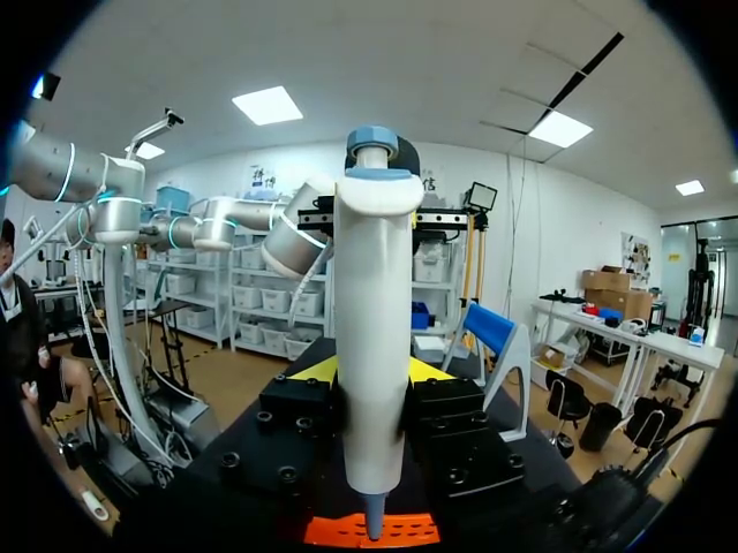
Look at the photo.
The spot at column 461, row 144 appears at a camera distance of 102 inches.
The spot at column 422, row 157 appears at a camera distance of 105 inches.
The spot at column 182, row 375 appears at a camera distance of 50 inches.
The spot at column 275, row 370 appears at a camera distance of 82 inches.
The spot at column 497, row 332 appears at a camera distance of 17 inches.
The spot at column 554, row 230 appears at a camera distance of 101 inches.
